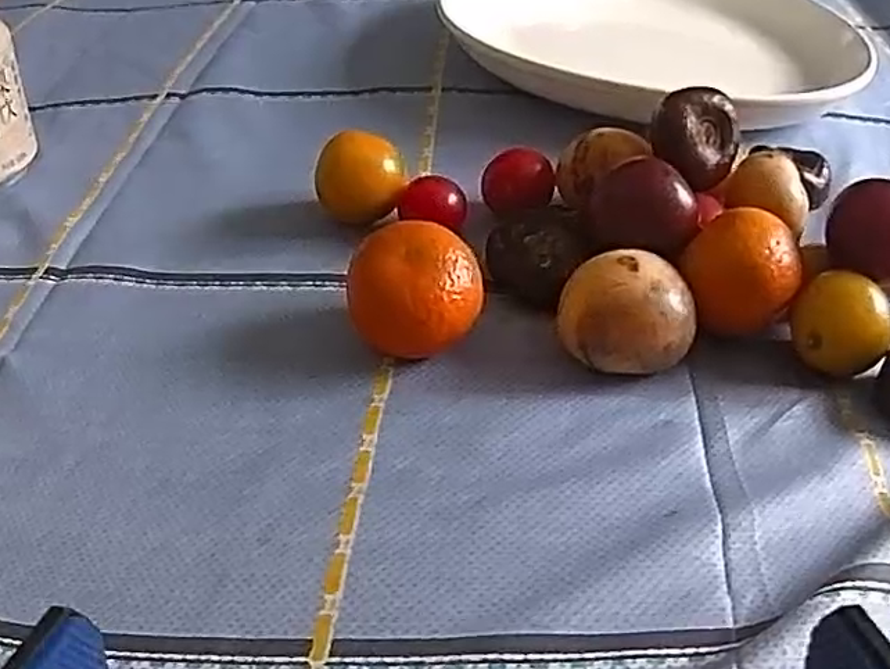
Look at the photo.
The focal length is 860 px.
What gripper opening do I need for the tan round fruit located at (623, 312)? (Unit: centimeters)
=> 4.5
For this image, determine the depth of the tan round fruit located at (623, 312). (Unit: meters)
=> 0.266
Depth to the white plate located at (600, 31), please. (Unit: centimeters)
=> 50.1
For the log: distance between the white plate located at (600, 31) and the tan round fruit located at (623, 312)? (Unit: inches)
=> 12.2
